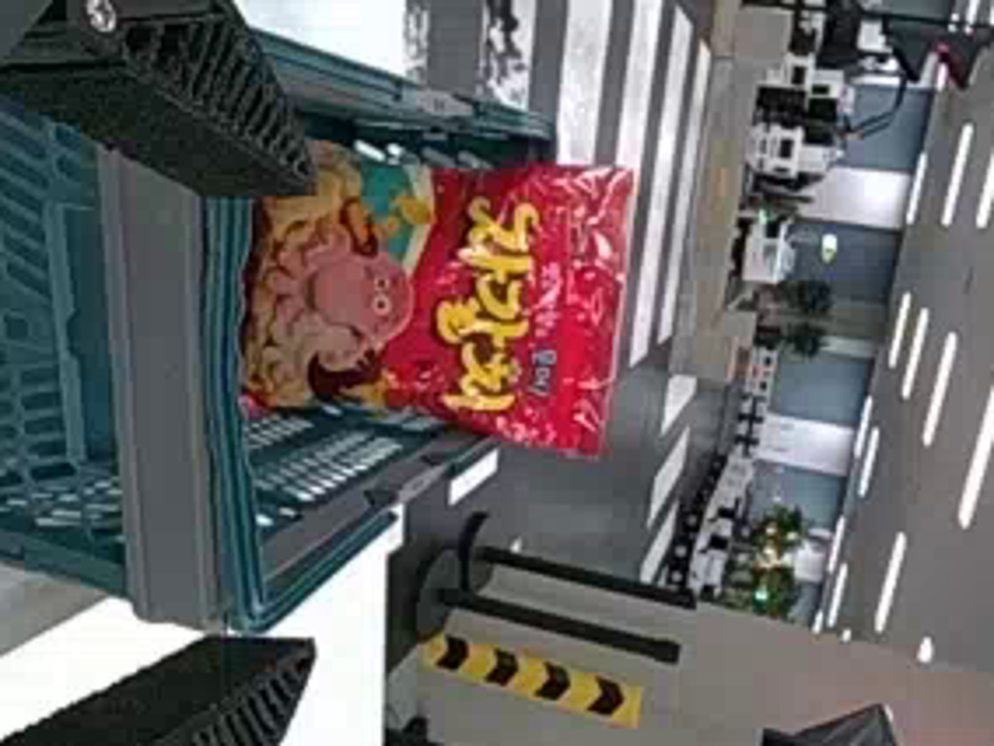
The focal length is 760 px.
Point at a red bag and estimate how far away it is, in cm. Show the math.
Position in the image: (435, 278)
Edge pixels: (421, 408), (447, 171)
Apparent size = √((447 − 421)² + (408 − 171)²) = 238 px
Actual size ≈ 14.1 cm
Distance = focal length × actual size ÷ apparent size = 760 × 14.1 ÷ 238 = 45.0 cm
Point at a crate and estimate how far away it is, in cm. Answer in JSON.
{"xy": [194, 506], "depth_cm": 24.6}
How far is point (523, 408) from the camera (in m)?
0.46
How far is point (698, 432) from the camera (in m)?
9.94
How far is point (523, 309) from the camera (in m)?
0.44
